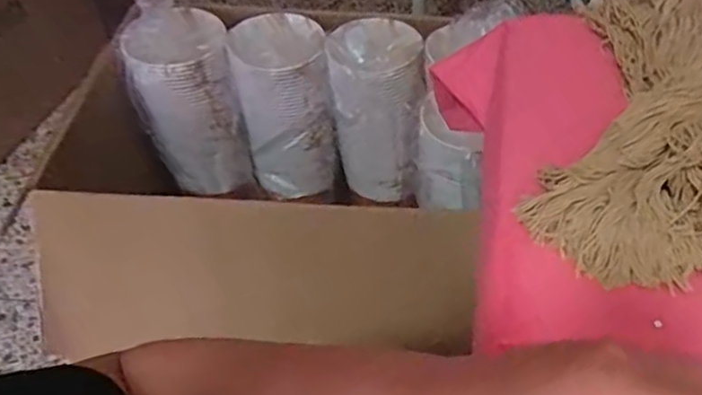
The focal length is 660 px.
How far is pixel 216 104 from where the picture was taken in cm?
122.6

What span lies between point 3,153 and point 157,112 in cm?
60.8

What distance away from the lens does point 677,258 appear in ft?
1.33

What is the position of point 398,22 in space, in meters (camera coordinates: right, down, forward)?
(0.091, -0.319, 1.229)

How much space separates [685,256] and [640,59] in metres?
0.22

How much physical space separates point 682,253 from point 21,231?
1462 millimetres

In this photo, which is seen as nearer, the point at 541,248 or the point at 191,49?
the point at 541,248

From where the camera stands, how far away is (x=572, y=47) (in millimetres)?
642

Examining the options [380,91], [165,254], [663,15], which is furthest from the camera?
[380,91]

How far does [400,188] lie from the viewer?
1.30m

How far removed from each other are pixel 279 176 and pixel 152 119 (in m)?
0.24

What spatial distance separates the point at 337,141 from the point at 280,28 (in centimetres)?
22.0

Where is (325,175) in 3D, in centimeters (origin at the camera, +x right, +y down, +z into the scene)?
(-4.4, -4.2, 133.0)

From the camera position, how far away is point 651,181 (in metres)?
0.43

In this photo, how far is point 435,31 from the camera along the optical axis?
1.16 meters

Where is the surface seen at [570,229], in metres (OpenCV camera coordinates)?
(0.153, 0.022, 0.438)

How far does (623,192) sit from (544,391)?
0.880ft

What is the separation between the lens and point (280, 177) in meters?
1.33

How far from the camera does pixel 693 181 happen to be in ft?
1.36

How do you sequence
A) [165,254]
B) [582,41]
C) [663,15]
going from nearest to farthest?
[663,15] < [582,41] < [165,254]

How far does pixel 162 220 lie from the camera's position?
98.8cm

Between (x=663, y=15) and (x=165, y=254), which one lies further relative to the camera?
(x=165, y=254)

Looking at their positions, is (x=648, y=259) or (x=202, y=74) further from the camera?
(x=202, y=74)
